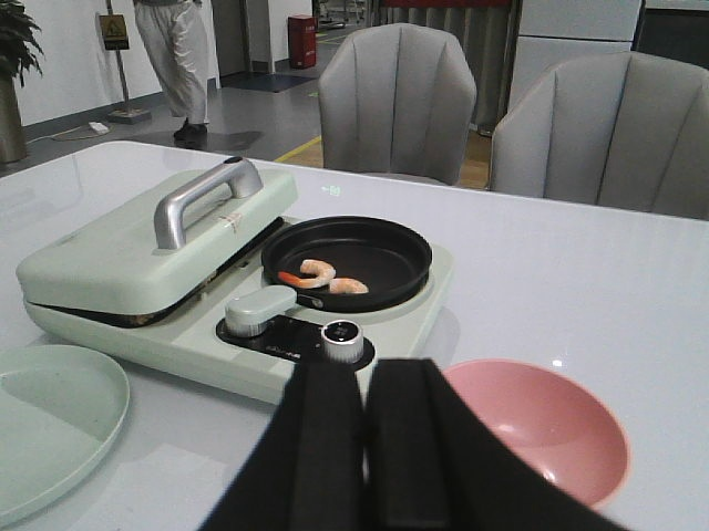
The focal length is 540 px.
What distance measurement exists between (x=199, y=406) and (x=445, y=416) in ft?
1.311

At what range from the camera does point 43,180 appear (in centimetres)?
92.0

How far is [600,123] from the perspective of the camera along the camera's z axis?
1216 millimetres

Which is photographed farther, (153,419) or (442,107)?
(442,107)

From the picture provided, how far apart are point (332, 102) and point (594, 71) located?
77.8 centimetres

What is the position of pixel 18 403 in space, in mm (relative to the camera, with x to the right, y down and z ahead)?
(-272, 123, 448)

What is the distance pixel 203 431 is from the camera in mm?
424

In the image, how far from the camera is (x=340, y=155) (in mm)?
1776

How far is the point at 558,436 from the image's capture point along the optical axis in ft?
1.265

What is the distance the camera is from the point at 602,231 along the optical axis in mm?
755

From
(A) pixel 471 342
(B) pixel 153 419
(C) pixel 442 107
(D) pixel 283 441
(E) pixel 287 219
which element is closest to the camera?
(D) pixel 283 441

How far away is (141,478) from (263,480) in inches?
14.27

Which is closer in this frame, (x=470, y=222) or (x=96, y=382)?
(x=96, y=382)

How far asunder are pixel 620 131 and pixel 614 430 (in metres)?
1.021

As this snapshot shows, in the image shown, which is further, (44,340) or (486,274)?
(486,274)

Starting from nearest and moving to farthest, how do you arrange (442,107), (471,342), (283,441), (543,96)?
(283,441) < (471,342) < (543,96) < (442,107)

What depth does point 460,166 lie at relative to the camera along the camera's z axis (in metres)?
1.720

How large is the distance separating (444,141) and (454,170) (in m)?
0.099

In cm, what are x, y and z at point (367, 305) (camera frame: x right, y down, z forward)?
(1.3, 4.5, 46.3)

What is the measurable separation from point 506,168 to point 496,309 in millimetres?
717

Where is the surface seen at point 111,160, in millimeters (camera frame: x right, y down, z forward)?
(-444, -170, 1016)

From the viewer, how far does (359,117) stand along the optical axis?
1.779 metres

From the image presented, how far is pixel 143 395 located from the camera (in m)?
0.460
